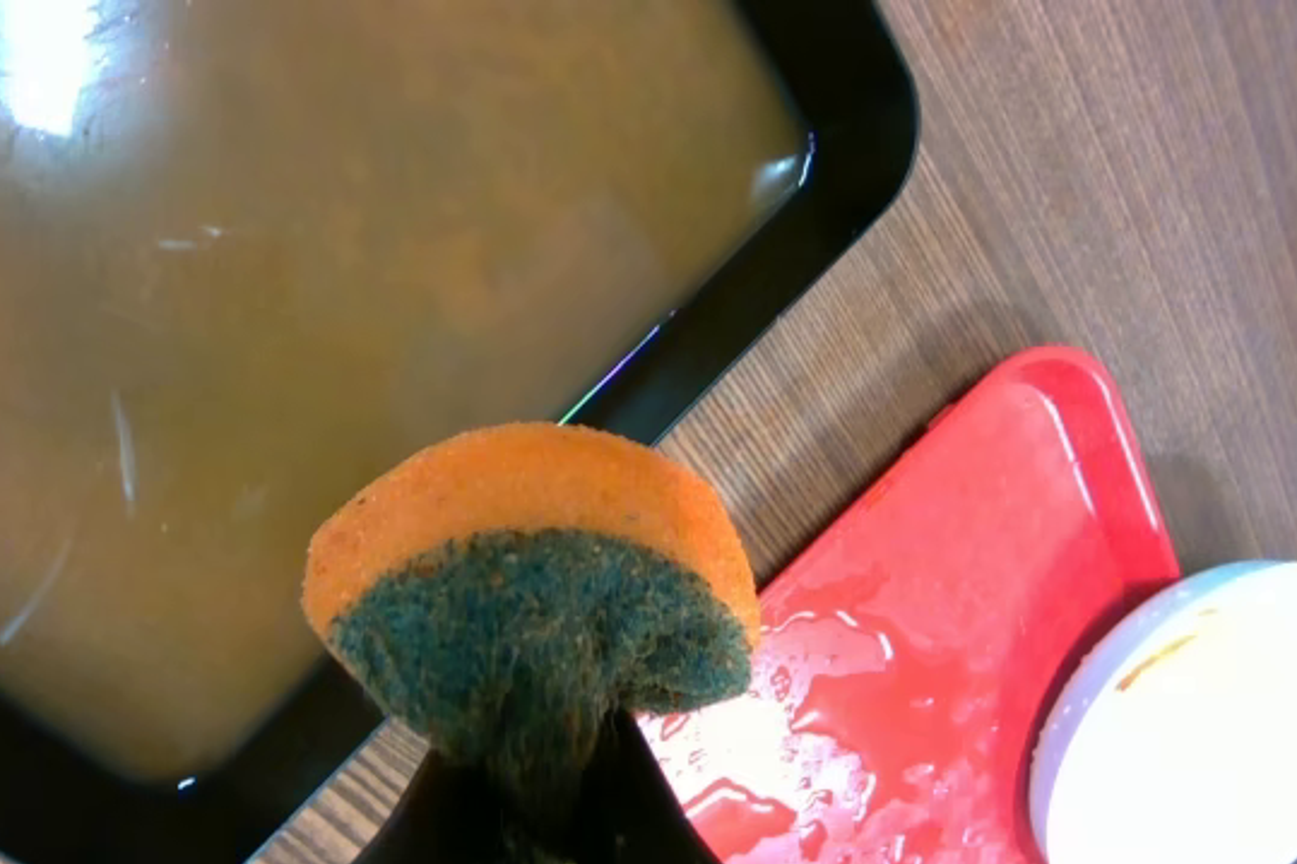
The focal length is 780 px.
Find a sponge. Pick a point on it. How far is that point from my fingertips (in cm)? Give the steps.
Where the fingertips would meet: pixel (537, 712), depth ≈ 9.5 cm
Sponge: pixel (530, 600), depth ≈ 7.0 cm
Ahead = object depth − fingertip depth = 7.0 − 9.5 = -2.5 cm
Right of the fingertips ≈ 0.0 cm
Down from the fingertips ≈ -1.9 cm
Total distance = √(ahead² + right² + down²) = √((-2.5)² + 0.0² + (-1.9)²) = 3.1 cm
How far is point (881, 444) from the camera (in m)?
0.272
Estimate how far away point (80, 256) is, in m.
0.170
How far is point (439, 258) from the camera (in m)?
0.199
